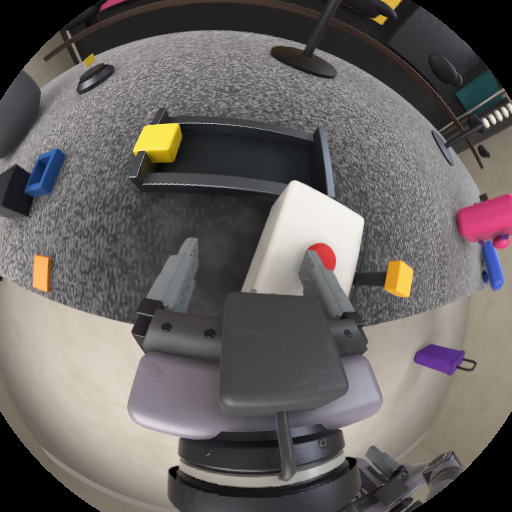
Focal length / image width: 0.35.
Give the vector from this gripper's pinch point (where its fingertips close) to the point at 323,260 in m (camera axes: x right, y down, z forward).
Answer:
(0.070, 0.003, 0.010)

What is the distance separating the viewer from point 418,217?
351 mm

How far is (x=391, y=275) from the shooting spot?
128 mm

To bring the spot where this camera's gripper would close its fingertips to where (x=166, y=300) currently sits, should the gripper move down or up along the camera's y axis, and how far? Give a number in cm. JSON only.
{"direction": "down", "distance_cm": 2.2}

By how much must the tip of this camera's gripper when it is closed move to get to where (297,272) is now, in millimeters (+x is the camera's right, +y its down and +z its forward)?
(45, 15, 14)

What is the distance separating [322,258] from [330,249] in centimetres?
1.4

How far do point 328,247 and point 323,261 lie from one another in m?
0.016

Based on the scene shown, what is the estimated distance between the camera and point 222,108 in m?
0.278

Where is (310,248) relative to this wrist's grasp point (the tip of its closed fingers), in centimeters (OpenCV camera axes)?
(5.7, -0.8, 1.3)

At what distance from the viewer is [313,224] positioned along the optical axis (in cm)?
18.1

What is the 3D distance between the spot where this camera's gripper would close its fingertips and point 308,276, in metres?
0.052

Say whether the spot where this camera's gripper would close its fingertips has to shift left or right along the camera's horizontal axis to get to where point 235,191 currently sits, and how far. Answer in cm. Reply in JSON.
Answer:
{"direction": "left", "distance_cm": 2.3}

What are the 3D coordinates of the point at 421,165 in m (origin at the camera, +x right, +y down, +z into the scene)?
(0.609, -0.333, 0.403)

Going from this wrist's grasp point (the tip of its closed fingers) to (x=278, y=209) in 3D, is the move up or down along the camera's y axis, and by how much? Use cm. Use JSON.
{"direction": "up", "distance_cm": 5.3}

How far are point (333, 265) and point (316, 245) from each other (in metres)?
0.027

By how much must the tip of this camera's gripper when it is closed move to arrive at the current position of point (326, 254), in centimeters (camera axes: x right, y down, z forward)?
(7.4, -0.3, 1.1)

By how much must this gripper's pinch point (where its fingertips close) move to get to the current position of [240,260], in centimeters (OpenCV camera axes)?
(-1.8, 0.5, 9.6)

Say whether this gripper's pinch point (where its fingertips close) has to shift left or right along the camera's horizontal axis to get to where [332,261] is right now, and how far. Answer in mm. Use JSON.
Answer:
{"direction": "right", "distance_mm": 81}

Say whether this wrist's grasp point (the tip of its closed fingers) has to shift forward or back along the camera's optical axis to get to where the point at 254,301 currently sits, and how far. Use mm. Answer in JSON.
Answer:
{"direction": "back", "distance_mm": 106}

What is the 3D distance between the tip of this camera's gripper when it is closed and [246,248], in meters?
0.100
